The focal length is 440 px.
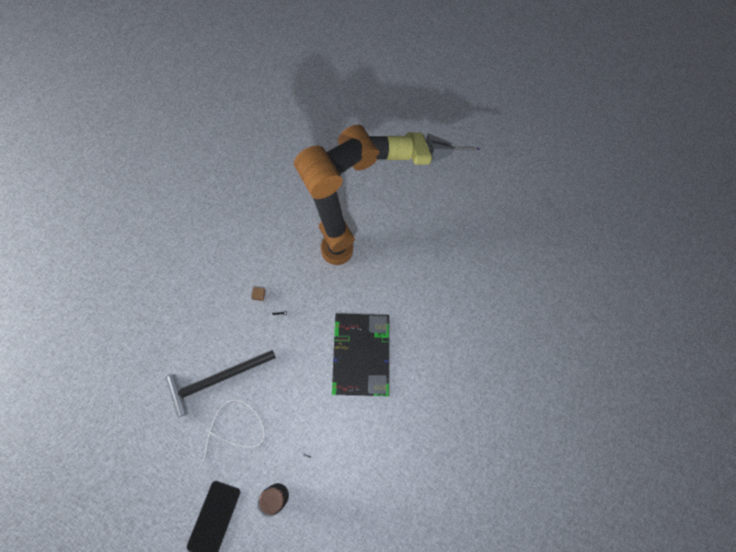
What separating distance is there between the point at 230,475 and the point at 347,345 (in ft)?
1.472

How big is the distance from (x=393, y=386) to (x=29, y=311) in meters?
1.050

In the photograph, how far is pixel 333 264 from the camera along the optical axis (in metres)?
1.351

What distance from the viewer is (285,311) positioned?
4.212ft

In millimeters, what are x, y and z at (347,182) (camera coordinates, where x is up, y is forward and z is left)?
(309, 1463, 68)

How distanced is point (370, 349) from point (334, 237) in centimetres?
33.3

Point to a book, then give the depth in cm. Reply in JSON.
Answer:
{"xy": [361, 355], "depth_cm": 125.7}

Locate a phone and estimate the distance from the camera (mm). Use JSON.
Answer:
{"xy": [213, 518], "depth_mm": 1096}

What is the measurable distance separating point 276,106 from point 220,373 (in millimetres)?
934

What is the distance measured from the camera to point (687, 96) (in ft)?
5.526

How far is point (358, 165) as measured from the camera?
1088mm

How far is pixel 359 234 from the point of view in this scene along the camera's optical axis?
4.594ft

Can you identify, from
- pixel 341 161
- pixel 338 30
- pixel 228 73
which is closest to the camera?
pixel 341 161

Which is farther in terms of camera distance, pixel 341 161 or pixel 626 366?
pixel 626 366

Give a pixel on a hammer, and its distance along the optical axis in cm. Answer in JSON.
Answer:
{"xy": [211, 381], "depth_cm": 119.3}

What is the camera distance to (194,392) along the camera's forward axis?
118.8 cm

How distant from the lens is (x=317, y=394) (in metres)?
1.222

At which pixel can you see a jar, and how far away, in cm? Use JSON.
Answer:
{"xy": [273, 499], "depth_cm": 103.4}

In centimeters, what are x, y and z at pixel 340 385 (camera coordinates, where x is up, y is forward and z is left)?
(-30.2, 122.6, 7.5)

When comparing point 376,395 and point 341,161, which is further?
point 376,395

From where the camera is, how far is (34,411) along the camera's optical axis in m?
1.164
